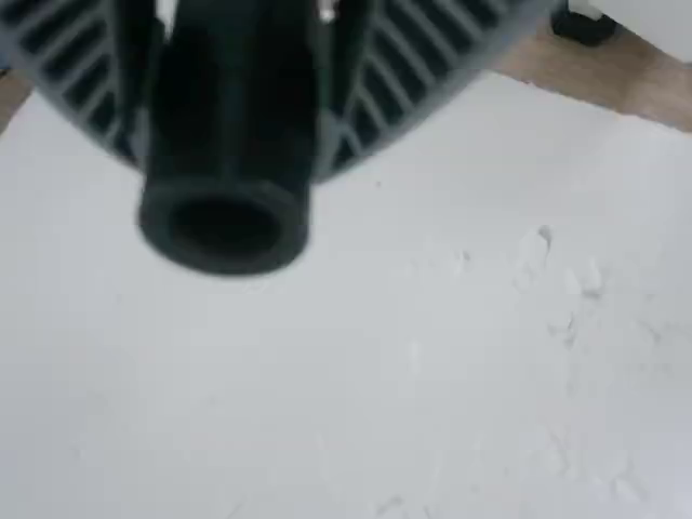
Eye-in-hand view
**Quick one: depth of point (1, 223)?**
9.3 in from the camera.

